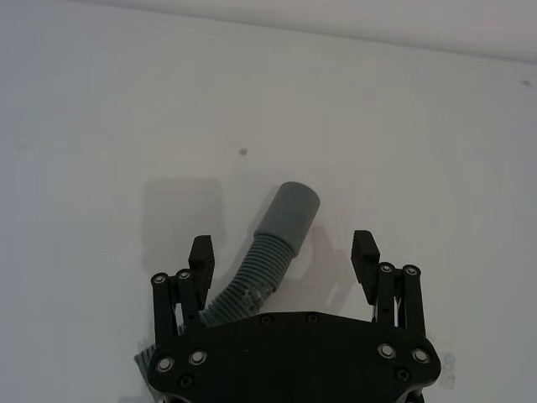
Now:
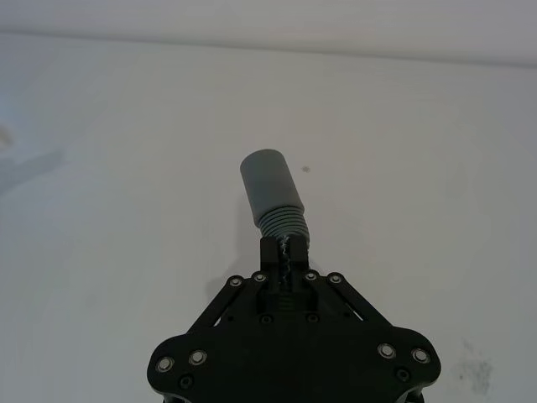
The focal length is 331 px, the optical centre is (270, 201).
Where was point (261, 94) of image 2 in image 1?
[187, 59]
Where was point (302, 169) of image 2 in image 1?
[240, 152]
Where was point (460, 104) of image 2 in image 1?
[403, 83]
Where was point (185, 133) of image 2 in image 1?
[89, 103]
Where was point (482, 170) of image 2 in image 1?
[429, 152]
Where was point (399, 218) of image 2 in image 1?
[352, 204]
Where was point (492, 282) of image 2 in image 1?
[446, 268]
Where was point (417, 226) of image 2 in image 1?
[370, 212]
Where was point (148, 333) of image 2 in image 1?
[44, 372]
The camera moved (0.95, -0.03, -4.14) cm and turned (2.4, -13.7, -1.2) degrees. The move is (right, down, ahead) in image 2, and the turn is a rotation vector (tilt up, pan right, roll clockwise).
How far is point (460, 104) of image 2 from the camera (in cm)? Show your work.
Same point in image 1: (403, 83)
Lens distortion: small
Without the rotation = (403, 83) rotated by (-2.4, 13.7, 1.2) degrees = (507, 87)
Disparity in x = 507 - 460 = 47 px
Pixels from centre = 507 - 270 = 237 px
Depth = (focal length · move right - pixels from centre · move ahead) / disparity = (331 · 0.95 - 237 · (-4.14)) / 47 = (314.45 - (-981.18)) / 47 = 1295.63 / 47 = 27.6 cm
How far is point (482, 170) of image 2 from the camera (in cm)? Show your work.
Same point in image 1: (429, 152)
Lens distortion: small
Without the rotation = (429, 152) rotated by (-2.4, 13.7, 1.2) degrees = (541, 164)
Disparity in x = 541 - 482 = 59 px
Pixels from centre = 541 - 270 = 271 px
Depth = (focal length · move right - pixels from centre · move ahead) / disparity = (331 · 0.95 - 271 · (-4.14)) / 59 = (314.45 - (-1121.94)) / 59 = 1436.39 / 59 = 24.3 cm
